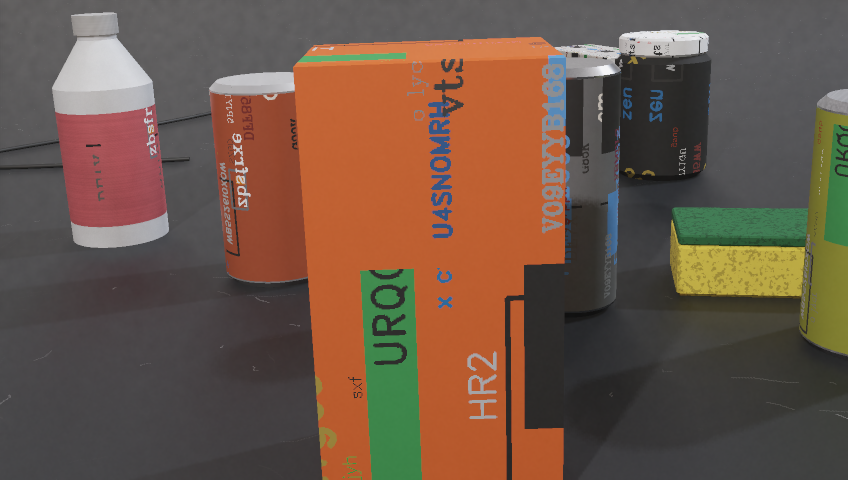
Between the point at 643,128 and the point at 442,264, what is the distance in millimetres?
515

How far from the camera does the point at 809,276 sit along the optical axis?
483mm

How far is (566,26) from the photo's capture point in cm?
222.4

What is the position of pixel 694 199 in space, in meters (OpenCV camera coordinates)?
(0.208, -0.031, 0.766)

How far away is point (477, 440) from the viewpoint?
35.8 centimetres

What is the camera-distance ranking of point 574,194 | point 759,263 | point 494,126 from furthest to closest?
point 759,263, point 574,194, point 494,126

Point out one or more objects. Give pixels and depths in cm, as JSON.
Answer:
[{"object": "can", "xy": [259, 178], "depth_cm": 58.0}, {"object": "bottle", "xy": [109, 140], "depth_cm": 67.5}]

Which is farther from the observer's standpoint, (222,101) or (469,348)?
(222,101)

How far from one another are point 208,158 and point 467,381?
677mm

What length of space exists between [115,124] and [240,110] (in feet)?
0.481

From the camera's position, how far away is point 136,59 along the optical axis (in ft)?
6.131

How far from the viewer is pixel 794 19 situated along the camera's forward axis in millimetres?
2198

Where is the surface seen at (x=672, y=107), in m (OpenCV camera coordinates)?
(0.200, -0.107, 0.802)

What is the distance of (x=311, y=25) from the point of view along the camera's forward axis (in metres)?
2.492

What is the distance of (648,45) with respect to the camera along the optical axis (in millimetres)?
796

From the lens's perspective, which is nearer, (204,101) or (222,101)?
(222,101)

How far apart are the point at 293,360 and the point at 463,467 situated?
0.159 metres

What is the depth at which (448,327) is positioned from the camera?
1.133 feet
